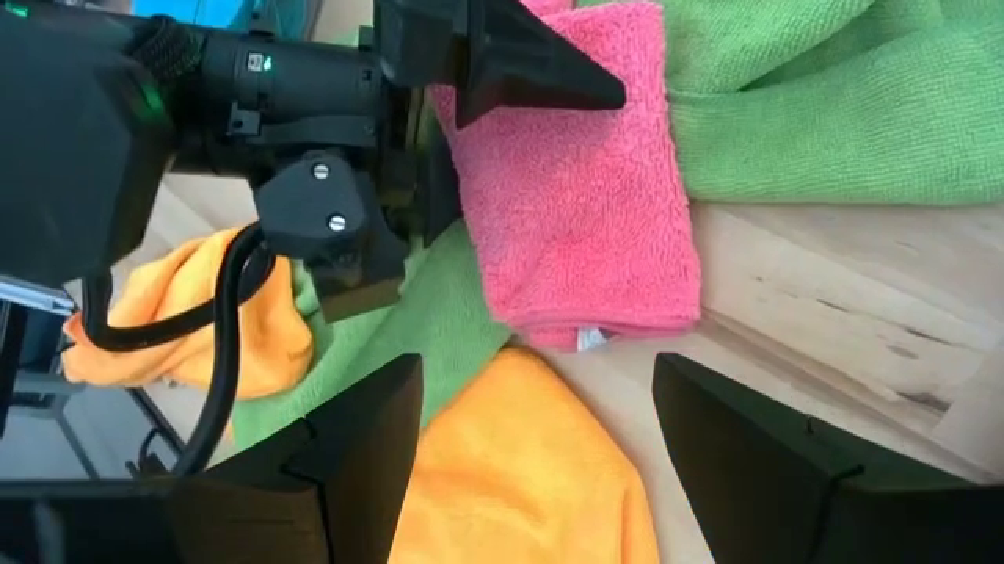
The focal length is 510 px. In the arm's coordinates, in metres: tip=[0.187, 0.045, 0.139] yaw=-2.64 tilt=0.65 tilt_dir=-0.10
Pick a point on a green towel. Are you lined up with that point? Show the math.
Green towel: pixel (838, 93)
Going straight down, the gripper lands at: (685, 324)
Error right in the image ≈ 0.057 m
Error up in the image ≈ 0.096 m
Image right, in the arm's axes = (cos(yaw), sin(yaw)) = (cos(-2.64), sin(-2.64)) = (-0.877, -0.481)
Image up, in the arm's axes = (-sin(yaw), cos(yaw)) = (0.481, -0.877)
Move = error right × image right + error up × image up = 0.057 × (-0.877, -0.481) + 0.096 × (0.481, -0.877) = (-0.004, -0.112) m
Goal = tip + move = (0.187, 0.045) + (-0.004, -0.112) = (0.183, -0.067) m
Distance to move = √((-0.004)² + (-0.112)²) = 0.112 m
Lined up (within 0.02 m)? 0.112 ≥ 0.02, so no
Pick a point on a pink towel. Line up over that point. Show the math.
Pink towel: pixel (573, 201)
Going straight down, the gripper lands at: (685, 324)
Error right in the image ≈ -0.047 m
Error up in the image ≈ 0.056 m
Image right, in the arm's axes = (cos(yaw), sin(yaw)) = (cos(-2.64), sin(-2.64)) = (-0.877, -0.481)
Image up, in the arm's axes = (-sin(yaw), cos(yaw)) = (0.481, -0.877)
Move = error right × image right + error up × image up = -0.047 × (-0.877, -0.481) + 0.056 × (0.481, -0.877) = (0.068, -0.027) m
Goal = tip + move = (0.187, 0.045) + (0.068, -0.027) = (0.255, 0.018) m
Distance to move = √(0.068² + (-0.027)²) = 0.073 m
Lined up already (within 0.02 m)? 0.073 ≥ 0.02, so no
